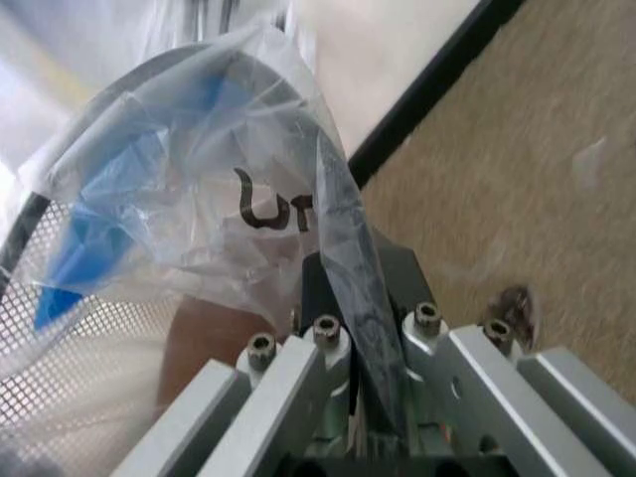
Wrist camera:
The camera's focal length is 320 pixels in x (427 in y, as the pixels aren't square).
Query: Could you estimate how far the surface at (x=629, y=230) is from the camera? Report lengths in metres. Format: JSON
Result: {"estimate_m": 0.297}
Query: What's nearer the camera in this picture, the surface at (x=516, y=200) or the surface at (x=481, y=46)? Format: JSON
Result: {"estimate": "surface at (x=516, y=200)"}
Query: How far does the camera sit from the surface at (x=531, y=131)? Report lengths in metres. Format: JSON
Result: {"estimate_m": 0.368}
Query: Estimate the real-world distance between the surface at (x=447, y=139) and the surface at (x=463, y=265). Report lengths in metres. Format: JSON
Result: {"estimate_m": 0.133}
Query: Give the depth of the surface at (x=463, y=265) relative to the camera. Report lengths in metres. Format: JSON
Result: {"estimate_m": 0.382}
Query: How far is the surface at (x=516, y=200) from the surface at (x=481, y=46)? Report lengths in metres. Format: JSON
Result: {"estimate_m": 0.166}
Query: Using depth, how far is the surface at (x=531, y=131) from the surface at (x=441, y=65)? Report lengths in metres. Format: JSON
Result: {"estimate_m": 0.124}
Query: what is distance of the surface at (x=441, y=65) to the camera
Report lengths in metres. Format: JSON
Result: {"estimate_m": 0.416}
